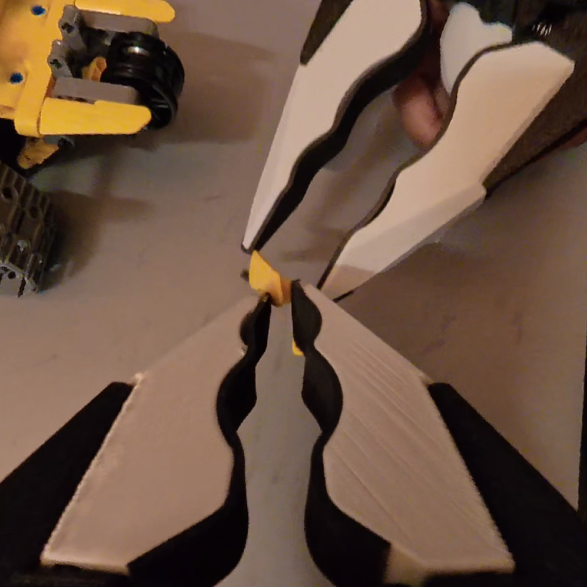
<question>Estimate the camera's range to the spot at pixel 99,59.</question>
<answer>20.2 centimeters</answer>
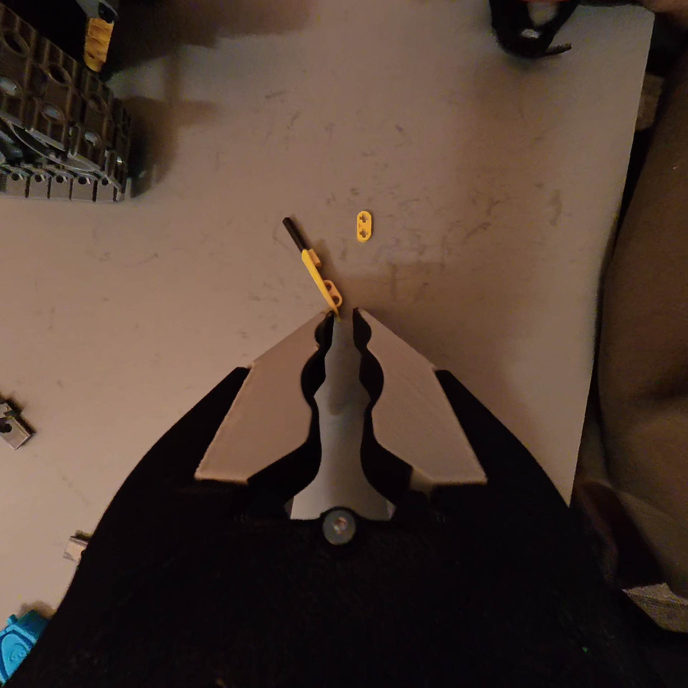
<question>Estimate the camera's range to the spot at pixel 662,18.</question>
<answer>16.1 centimeters</answer>
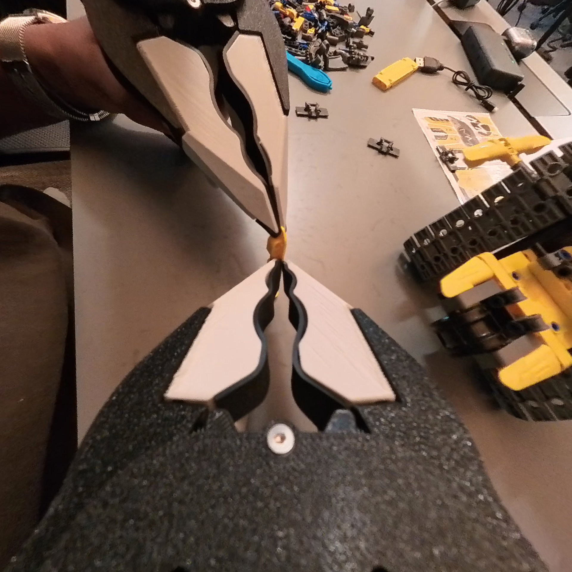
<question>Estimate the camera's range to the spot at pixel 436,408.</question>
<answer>6.2 centimeters</answer>
